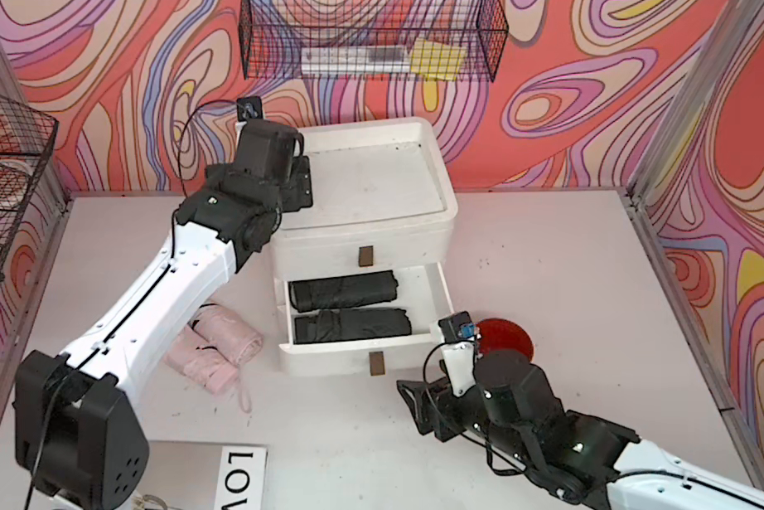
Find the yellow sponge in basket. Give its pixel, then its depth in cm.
(442, 59), 92.6 cm
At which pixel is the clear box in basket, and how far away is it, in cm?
(360, 60), 82.8 cm
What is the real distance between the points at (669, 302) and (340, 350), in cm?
62.8
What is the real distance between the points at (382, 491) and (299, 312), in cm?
28.5
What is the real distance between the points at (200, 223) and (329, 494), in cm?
47.5
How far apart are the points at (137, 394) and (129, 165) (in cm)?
81.2
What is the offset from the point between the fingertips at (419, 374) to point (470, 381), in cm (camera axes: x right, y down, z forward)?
4.5, -1.1, -9.3
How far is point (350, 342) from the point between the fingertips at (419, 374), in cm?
10.5
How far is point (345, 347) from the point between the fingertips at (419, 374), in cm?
10.7
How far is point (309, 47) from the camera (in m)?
1.032
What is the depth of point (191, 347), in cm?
96.2
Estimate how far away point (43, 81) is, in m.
1.071
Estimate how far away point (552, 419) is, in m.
0.617
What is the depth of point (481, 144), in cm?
118.5
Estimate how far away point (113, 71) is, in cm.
105.6
